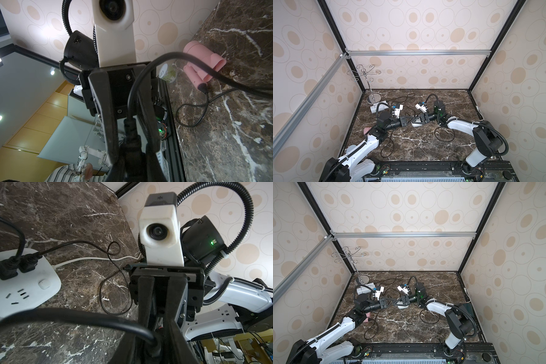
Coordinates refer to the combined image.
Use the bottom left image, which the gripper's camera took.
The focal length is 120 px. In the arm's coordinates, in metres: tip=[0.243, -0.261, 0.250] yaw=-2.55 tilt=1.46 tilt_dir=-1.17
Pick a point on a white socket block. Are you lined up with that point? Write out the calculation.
White socket block: pixel (33, 272)
Going straight down, the gripper lands at: (146, 327)
Gap right in the image ≈ -0.070 m
Gap up in the image ≈ 0.108 m
Image right, in the arm's axes = (cos(yaw), sin(yaw)) = (cos(-2.55), sin(-2.55)) = (-0.830, -0.558)
Image up, in the arm's axes = (-sin(yaw), cos(yaw)) = (0.558, -0.830)
Move = gap right · image right + gap up · image up = -0.070 · (-0.830, -0.558) + 0.108 · (0.558, -0.830) = (0.118, -0.051) m
Goal = tip + move = (0.243, -0.261) + (0.118, -0.051) = (0.361, -0.312) m
Distance to move = √(0.118² + (-0.051)²) = 0.129 m
Lined up (within 0.02 m)? 0.129 ≥ 0.02, so no
